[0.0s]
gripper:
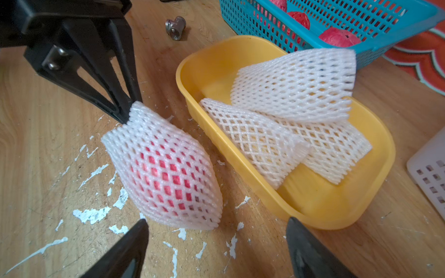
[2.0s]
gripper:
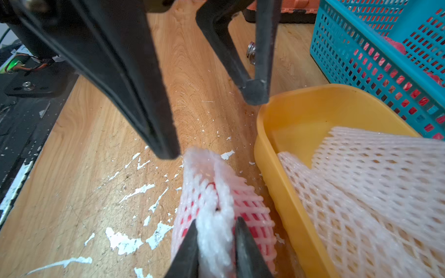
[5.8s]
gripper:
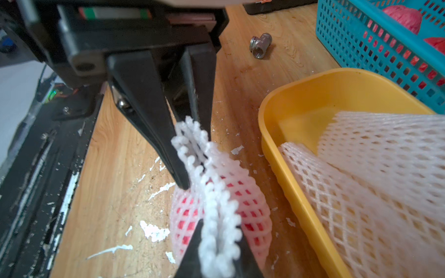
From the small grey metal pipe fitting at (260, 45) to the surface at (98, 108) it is 32.5 cm.
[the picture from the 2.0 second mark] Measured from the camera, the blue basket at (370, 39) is 20.6 cm away.
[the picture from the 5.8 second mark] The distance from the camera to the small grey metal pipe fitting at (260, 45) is 31.8 cm.
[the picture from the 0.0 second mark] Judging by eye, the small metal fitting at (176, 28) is 33.5 cm from the camera.
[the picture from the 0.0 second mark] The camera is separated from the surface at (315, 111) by 18.0 cm.
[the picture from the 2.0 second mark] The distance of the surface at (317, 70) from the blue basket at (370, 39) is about 13.6 cm.
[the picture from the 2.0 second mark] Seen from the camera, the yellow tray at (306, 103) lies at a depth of 21.6 cm.
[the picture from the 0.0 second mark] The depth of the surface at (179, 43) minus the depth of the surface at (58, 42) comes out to 22.7 cm.
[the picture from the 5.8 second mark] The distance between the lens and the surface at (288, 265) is 17.2 cm.
